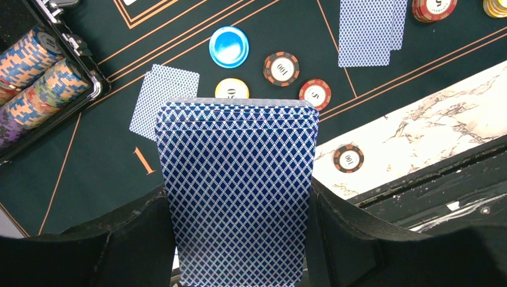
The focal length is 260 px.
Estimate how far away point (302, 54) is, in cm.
32.5
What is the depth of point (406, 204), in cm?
38.1
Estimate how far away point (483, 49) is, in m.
0.314
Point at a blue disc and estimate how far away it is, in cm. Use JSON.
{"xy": [229, 47], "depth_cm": 32.1}
